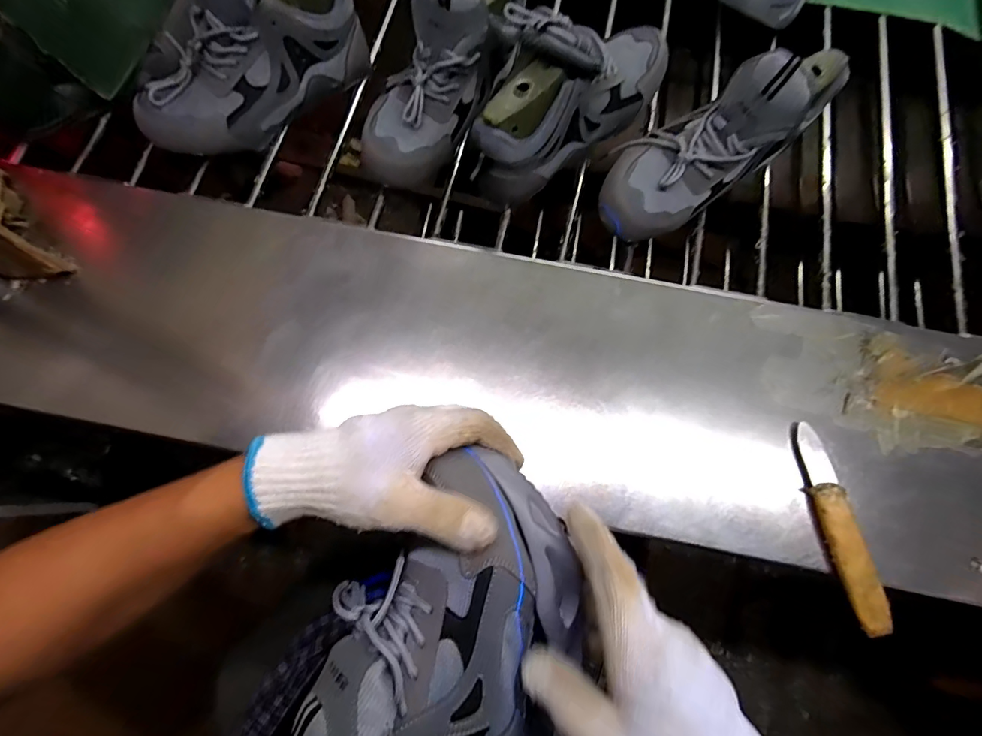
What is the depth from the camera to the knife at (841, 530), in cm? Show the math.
Edges: (796, 423), (881, 636)
Actual size across the line of sight ~ 18.8 cm
Size in pixels = sqrt((881 - 796)**2 + (636 - 423)**2) = 229 px
Focal length ~ 450 px
Distance from the camera = focal length * actual size / size in pixels = 450 * 18.8 / 229 = 36.9 cm
